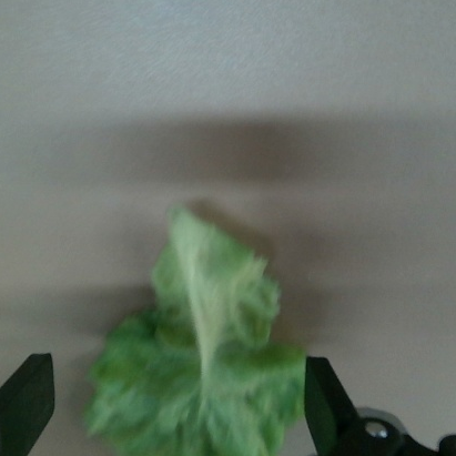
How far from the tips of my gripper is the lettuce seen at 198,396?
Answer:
Approximately 61 mm.
